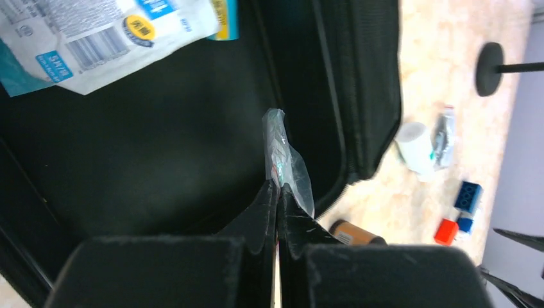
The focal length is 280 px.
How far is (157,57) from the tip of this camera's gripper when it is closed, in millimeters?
113

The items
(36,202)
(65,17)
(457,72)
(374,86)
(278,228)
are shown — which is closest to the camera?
(278,228)

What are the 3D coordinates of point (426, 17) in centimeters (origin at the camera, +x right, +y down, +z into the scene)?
(23.5, -21.3, 42.9)

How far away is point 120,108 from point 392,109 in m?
0.310

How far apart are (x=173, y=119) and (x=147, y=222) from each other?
89mm

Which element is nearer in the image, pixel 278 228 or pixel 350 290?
pixel 350 290

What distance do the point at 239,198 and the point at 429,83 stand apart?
38.6 cm

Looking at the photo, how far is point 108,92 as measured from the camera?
0.199m

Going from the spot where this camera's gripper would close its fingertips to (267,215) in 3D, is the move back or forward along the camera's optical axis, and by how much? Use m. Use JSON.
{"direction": "back", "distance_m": 0.053}

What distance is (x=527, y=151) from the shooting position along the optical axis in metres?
0.749

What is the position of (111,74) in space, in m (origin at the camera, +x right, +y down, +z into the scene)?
(-0.098, -0.047, 0.163)

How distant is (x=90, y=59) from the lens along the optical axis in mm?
156

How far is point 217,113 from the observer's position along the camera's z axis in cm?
25.2

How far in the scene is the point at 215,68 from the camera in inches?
9.55

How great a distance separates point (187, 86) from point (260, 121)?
3.15 inches

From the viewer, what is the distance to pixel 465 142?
1.939 ft

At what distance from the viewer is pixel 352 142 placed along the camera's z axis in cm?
23.7

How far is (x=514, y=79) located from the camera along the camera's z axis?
701 millimetres

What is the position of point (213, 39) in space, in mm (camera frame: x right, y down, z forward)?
(-51, -93, 223)

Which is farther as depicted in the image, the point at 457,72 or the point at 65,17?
the point at 457,72

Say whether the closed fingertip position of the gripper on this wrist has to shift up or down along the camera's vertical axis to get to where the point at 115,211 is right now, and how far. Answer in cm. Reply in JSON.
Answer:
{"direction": "down", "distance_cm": 2.6}

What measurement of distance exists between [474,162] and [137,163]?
0.709m

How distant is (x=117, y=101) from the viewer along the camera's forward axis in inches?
8.01

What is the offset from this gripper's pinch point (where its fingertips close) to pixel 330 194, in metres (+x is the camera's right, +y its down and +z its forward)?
(0.047, 0.016, 0.096)

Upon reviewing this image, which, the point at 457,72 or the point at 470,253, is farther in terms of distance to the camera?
the point at 470,253

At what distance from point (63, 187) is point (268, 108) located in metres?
0.181

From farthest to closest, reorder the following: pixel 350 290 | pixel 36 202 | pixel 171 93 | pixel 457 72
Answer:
pixel 457 72 > pixel 171 93 > pixel 36 202 > pixel 350 290
